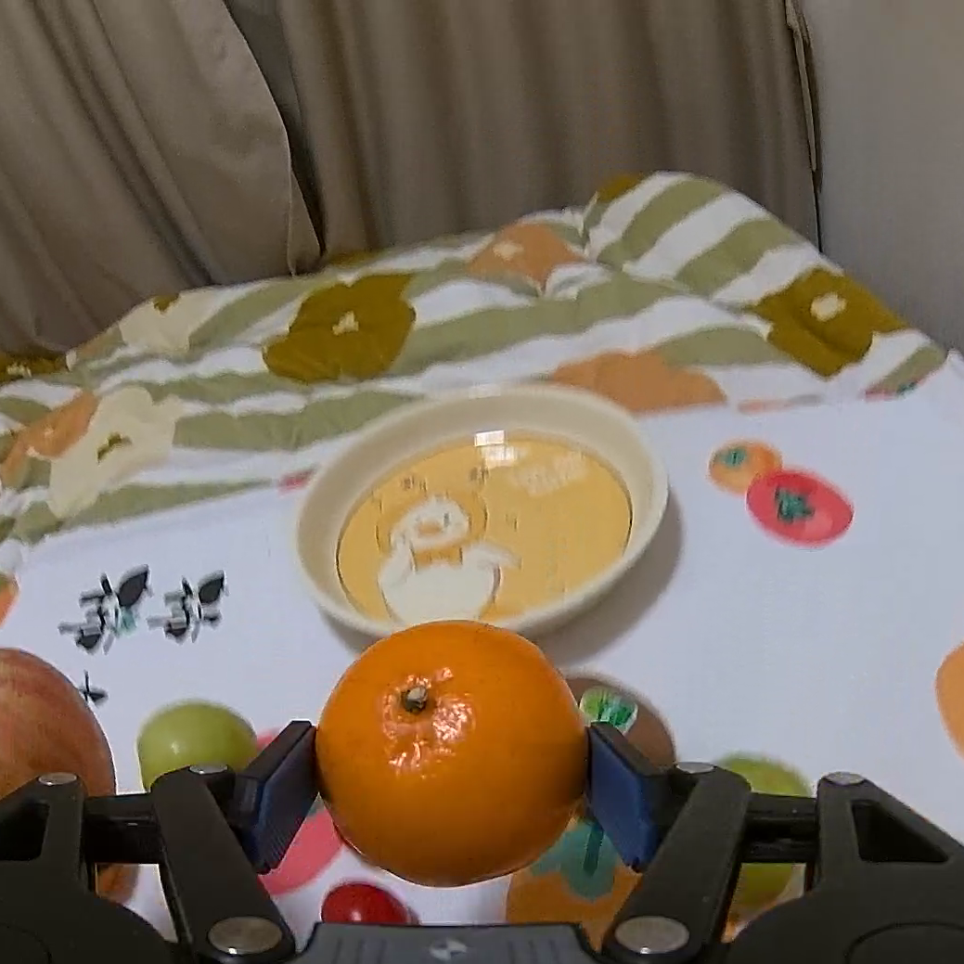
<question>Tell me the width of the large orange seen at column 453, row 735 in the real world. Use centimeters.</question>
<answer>5.0 cm</answer>
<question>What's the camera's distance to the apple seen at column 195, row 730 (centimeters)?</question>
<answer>26.9 cm</answer>
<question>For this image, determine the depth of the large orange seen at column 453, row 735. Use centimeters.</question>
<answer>11.8 cm</answer>
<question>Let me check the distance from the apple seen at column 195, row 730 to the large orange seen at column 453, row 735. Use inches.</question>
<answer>7.4 in</answer>
